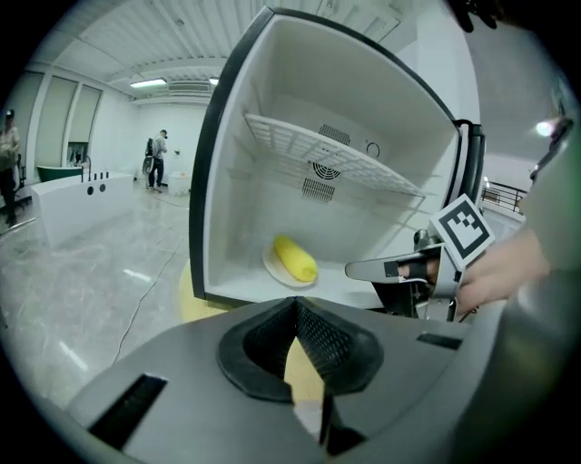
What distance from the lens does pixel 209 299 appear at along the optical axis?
0.195 m

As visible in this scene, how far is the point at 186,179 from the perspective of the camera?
254.6cm

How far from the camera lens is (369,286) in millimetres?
303

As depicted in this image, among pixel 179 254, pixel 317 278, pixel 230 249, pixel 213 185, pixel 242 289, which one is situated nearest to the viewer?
pixel 213 185

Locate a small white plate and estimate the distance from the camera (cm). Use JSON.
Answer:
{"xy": [273, 267], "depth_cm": 28.4}

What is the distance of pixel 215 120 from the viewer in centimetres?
10.8

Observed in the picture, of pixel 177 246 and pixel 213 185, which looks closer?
pixel 213 185

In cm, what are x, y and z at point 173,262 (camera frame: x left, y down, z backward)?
(112.0, 29.4, -107.4)

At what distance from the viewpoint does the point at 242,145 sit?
0.175 metres

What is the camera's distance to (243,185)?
0.252 metres

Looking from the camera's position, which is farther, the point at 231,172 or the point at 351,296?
the point at 351,296

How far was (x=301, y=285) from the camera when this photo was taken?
0.850 feet

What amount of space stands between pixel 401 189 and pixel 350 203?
145 mm

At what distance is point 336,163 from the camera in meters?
0.258

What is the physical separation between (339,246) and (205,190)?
1.253ft

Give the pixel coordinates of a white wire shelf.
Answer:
(335, 162)

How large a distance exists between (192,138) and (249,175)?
3846 mm

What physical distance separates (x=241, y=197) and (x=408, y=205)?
1.193ft

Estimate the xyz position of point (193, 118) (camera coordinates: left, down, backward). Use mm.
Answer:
(2348, -2773, -2349)
